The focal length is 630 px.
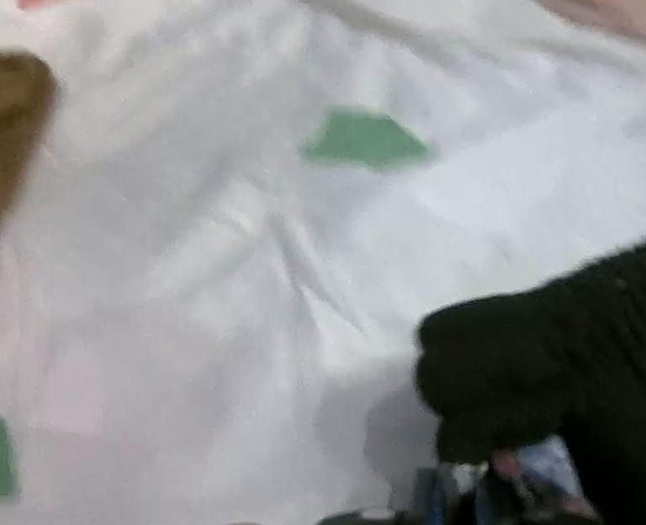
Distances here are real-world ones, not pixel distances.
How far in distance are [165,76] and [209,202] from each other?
0.091 metres

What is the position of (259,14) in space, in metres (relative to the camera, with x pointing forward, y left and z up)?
(0.316, 0.038, 0.132)

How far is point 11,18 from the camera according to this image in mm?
304

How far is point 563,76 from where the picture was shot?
0.259 m

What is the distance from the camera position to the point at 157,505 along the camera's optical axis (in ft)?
0.579

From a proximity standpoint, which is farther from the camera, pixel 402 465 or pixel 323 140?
pixel 323 140

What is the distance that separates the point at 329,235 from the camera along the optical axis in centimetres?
22.6

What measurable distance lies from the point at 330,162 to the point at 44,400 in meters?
0.140

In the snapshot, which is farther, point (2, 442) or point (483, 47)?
point (483, 47)

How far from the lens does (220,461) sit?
0.183 meters

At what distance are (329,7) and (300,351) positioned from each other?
19.4cm

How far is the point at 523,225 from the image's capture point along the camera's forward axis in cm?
21.5

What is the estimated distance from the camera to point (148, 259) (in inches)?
9.13

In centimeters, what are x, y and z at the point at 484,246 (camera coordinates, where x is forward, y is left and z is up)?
(21.3, -5.5, 0.6)

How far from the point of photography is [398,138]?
249mm

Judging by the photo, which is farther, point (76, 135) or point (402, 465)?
point (76, 135)

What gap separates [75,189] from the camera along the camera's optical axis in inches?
10.19

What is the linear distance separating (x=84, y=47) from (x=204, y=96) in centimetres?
8.7

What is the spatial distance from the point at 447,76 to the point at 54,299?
18.8 cm

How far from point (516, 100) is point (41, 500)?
0.238 m

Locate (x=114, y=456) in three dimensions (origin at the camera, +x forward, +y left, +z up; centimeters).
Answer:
(18.7, 6.9, -5.9)
